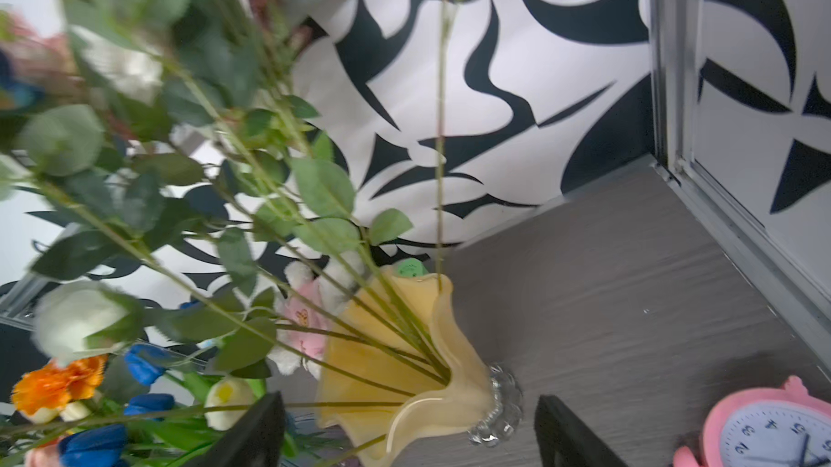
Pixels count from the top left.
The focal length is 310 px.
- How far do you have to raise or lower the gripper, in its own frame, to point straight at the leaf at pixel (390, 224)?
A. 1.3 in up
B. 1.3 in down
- B. 1.3 in down
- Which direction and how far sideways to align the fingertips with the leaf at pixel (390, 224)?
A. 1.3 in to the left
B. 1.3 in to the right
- A. 1.3 in to the left
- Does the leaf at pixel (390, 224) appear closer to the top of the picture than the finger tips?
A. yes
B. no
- A. yes
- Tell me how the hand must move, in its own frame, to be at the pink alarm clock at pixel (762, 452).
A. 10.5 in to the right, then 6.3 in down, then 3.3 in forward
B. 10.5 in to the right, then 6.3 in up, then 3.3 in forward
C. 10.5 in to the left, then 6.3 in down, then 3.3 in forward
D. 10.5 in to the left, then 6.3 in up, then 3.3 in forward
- A. 10.5 in to the right, then 6.3 in down, then 3.3 in forward
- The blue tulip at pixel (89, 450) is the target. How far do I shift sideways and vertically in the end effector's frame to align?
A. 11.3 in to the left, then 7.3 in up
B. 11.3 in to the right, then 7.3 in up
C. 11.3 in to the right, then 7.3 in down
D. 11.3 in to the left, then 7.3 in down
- D. 11.3 in to the left, then 7.3 in down
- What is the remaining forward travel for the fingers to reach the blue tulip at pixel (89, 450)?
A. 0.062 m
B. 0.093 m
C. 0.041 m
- B. 0.093 m
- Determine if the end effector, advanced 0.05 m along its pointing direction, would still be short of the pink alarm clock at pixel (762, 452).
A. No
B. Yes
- B. Yes
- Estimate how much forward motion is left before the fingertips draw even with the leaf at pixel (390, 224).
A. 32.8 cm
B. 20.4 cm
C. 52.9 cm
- B. 20.4 cm
